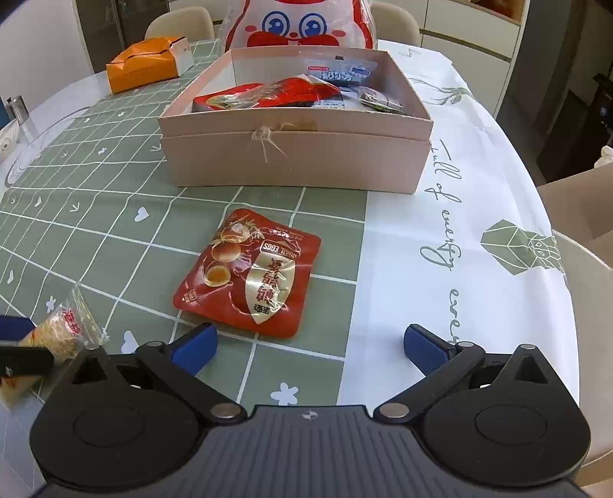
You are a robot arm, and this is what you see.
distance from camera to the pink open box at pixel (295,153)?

approximately 190 mm

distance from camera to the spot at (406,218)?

approximately 197 mm

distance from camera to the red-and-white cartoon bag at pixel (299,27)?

approximately 275 mm

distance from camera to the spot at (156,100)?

approximately 344 mm

